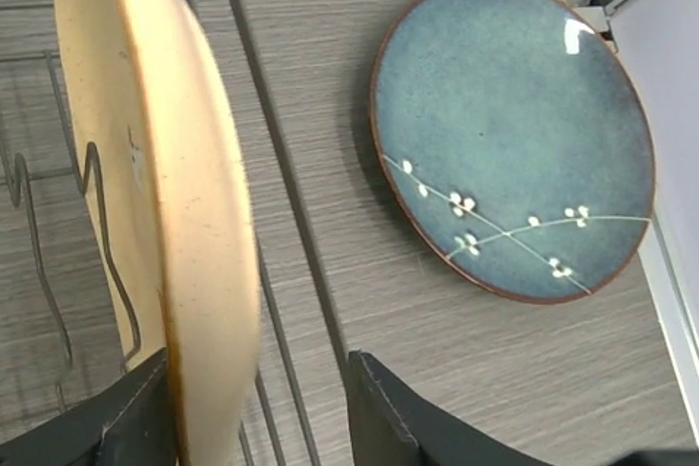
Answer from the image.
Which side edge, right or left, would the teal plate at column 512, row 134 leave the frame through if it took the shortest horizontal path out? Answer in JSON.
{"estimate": "right"}
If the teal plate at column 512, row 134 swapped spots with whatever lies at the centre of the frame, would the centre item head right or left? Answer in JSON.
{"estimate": "right"}
